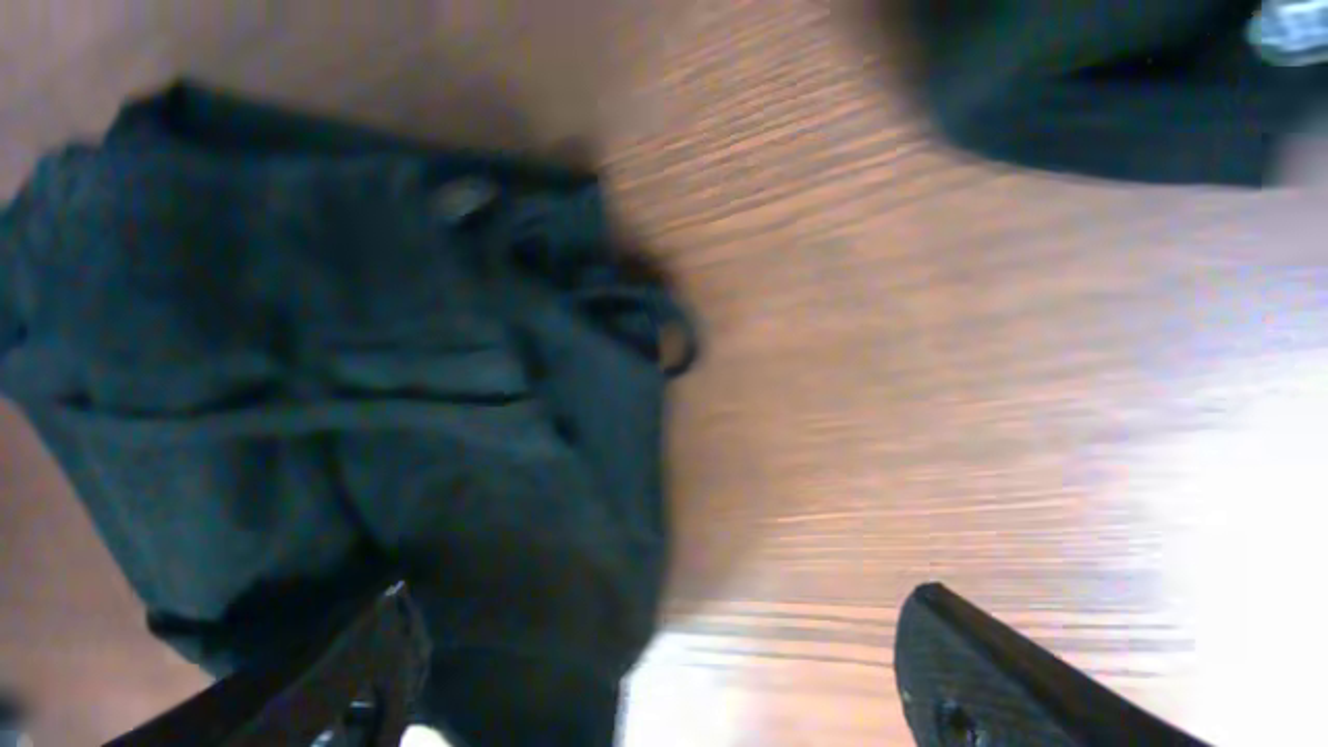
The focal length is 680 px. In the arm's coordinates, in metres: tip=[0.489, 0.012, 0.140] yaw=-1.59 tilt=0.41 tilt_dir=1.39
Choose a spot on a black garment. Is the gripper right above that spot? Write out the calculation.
Black garment: at (335, 376)
Spot straight below the gripper: (837, 335)
Gap right in the picture ≈ -0.138 m
Gap up in the picture ≈ -0.009 m
Picture right, in the arm's axes = (cos(yaw), sin(yaw)) = (cos(-1.59), sin(-1.59)) = (-0.019, -1.000)
Picture up, in the arm's axes = (-sin(yaw), cos(yaw)) = (1.000, -0.019)
Move = gap right * picture right + gap up * picture up = -0.138 * (-0.019, -1.000) + (-0.009) * (1.000, -0.019) = (-0.006, 0.138) m
New position = tip + move = (0.489, 0.012) + (-0.006, 0.138) = (0.483, 0.150) m
Length of the move = sqrt((-0.006)^2 + 0.138^2) = 0.138 m
Lined up (within 0.02 m)? 0.138 >= 0.02, so no
